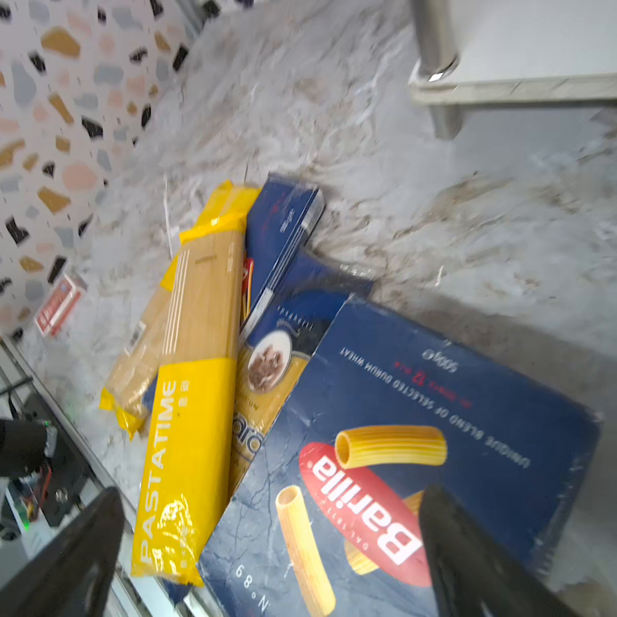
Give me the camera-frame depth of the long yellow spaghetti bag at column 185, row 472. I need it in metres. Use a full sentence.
In this image, the depth of the long yellow spaghetti bag at column 185, row 472 is roughly 0.274 m.
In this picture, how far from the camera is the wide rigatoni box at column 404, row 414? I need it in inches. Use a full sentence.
In this image, the depth of the wide rigatoni box at column 404, row 414 is roughly 7.7 in.
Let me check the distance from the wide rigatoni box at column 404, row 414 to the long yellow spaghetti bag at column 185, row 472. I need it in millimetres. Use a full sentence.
A string stretched from the wide rigatoni box at column 404, row 414 to the long yellow spaghetti bag at column 185, row 472 would measure 176 mm.
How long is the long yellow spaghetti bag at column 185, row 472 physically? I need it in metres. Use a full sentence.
The physical length of the long yellow spaghetti bag at column 185, row 472 comes to roughly 0.383 m.
